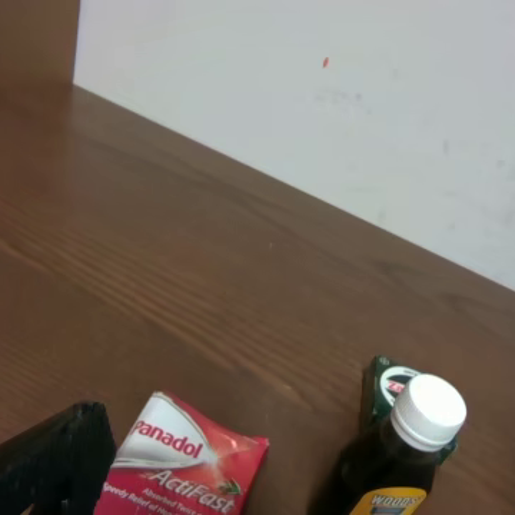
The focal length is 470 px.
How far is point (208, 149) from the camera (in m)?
0.644
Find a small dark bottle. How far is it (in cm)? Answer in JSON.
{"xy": [379, 481], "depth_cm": 21.7}
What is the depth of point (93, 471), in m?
0.089
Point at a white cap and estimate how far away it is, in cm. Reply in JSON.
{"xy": [429, 409], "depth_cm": 20.4}
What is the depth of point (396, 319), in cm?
45.8
